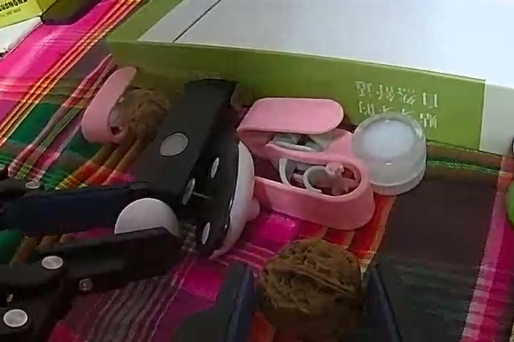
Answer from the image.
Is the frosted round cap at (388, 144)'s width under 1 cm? no
